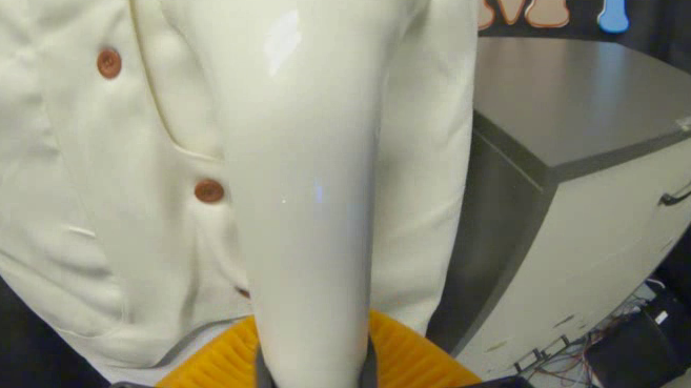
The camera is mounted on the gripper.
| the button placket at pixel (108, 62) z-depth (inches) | 4.5 |
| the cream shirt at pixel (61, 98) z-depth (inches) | 4.7 |
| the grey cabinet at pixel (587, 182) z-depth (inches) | 6.5 |
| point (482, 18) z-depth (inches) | 20.0 |
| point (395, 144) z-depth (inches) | 6.4 |
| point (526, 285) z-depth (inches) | 9.2 |
